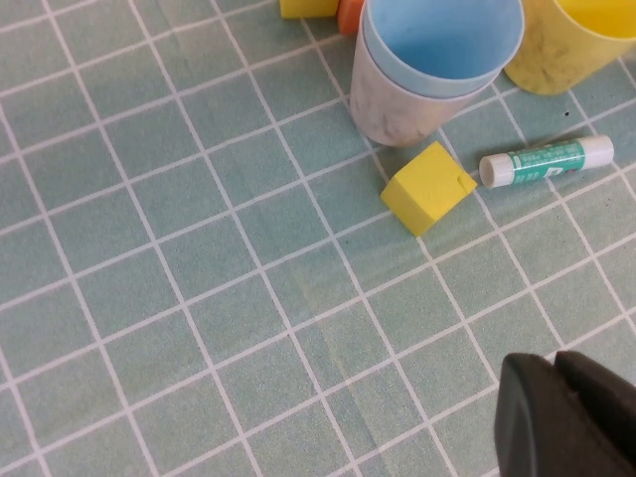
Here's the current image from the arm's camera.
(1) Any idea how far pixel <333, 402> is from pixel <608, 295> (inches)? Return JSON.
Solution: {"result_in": 7.1}
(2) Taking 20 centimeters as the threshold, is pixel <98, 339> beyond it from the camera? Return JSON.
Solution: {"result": true}
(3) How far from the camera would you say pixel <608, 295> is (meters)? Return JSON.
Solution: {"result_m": 0.371}
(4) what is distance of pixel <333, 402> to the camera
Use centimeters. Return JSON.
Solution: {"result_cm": 33.3}
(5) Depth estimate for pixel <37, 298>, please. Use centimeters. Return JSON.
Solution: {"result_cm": 32.7}
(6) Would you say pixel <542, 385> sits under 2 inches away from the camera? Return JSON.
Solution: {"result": false}
